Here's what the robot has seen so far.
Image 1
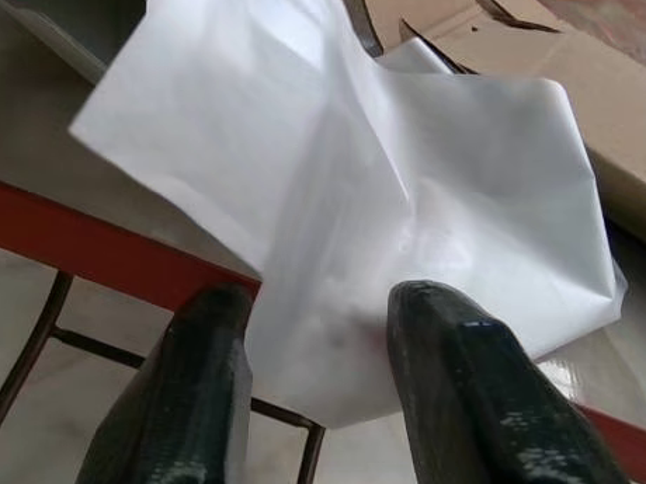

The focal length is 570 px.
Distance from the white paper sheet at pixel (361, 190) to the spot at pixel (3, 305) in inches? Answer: Roughly 36.0 in
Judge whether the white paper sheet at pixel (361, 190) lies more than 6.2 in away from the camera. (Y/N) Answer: N
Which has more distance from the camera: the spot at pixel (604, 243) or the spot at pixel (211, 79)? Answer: The spot at pixel (604, 243)
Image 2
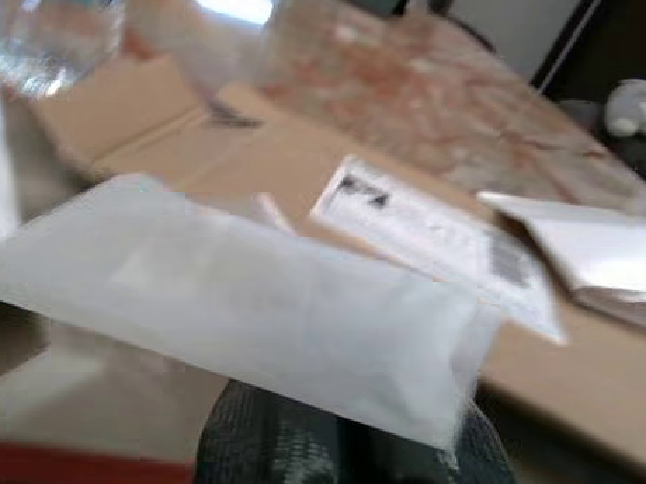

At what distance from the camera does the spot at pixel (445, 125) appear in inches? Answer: Roughly 18.0 in
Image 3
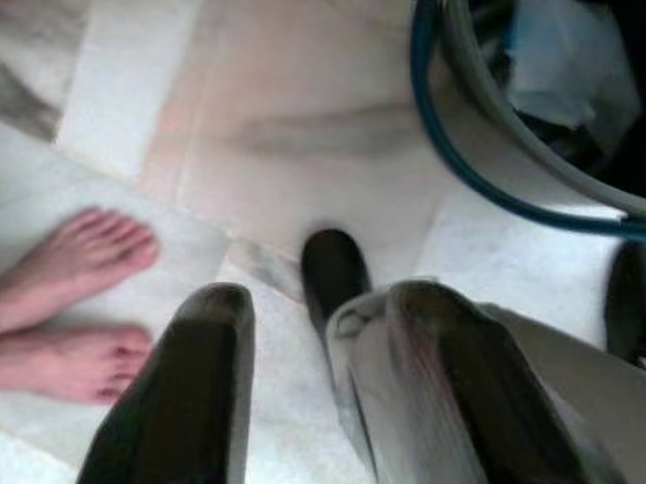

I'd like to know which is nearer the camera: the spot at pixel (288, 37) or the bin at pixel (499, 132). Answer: The bin at pixel (499, 132)
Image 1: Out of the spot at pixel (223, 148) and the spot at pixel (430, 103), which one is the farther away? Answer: The spot at pixel (430, 103)
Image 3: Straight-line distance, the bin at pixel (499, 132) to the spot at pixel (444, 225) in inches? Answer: Roughly 10.2 in
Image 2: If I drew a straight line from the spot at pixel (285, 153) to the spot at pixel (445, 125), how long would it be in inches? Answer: Roughly 9.2 in
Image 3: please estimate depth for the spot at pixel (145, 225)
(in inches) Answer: Roughly 24.3 in
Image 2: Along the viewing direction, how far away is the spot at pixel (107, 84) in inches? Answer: Roughly 9.5 in
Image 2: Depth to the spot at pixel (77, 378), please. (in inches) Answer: Roughly 5.1 in
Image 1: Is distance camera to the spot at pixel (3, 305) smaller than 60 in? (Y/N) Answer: Y
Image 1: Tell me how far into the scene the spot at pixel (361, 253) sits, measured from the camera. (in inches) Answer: Roughly 4.5 in
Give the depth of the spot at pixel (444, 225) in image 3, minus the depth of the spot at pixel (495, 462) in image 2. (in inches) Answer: 21.4 in
